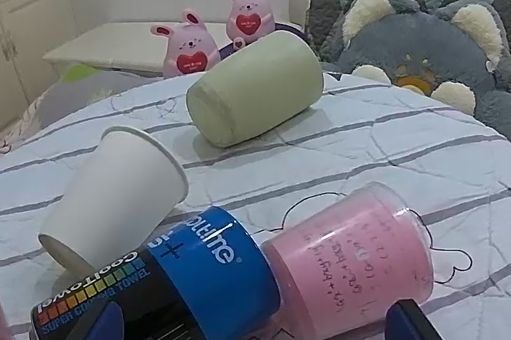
width of the pink cup at [343, 266]?
A: 21.4 centimeters B: 12.4 centimeters C: 7.2 centimeters D: 36.9 centimeters
C
Next: the white paper cup at [127, 185] or the pink cup at [343, 266], which is closer to the camera?
A: the white paper cup B: the pink cup
B
